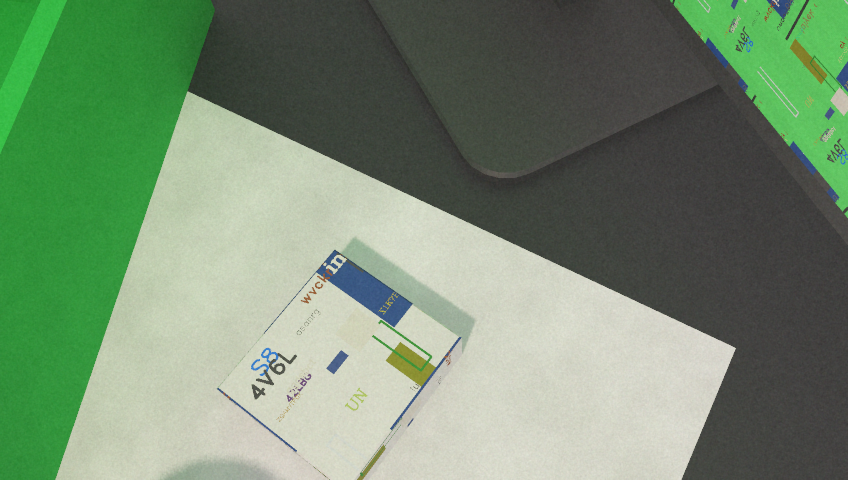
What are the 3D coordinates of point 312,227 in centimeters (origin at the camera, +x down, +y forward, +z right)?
(-0.6, 41.8, -5.7)

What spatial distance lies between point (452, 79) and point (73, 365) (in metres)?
0.24

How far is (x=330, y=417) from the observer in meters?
0.35

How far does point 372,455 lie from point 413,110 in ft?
0.63

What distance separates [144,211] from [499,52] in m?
0.21

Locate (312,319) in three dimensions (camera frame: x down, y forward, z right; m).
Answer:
(0.036, 0.367, -0.050)

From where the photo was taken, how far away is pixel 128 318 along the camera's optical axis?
40.2 cm

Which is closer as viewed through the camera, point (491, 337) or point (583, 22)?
point (491, 337)

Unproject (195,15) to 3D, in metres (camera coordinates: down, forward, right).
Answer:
(-0.125, 0.455, -0.127)

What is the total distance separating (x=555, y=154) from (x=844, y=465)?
7.61 inches

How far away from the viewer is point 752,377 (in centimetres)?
37.5

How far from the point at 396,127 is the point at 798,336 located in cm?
22.5

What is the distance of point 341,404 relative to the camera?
13.79 inches

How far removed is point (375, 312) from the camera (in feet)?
1.20

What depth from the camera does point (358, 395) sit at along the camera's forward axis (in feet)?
1.15

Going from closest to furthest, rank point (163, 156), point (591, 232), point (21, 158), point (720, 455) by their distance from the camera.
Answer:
point (21, 158), point (720, 455), point (591, 232), point (163, 156)

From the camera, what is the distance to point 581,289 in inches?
15.59

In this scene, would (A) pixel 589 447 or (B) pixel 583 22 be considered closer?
(A) pixel 589 447

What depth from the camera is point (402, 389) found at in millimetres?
351

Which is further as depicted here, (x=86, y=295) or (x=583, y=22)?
(x=583, y=22)

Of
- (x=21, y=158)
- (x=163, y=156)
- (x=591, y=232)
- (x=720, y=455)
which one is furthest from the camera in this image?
(x=163, y=156)

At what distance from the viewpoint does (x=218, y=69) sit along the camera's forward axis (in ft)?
1.52

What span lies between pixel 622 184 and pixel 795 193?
0.282ft
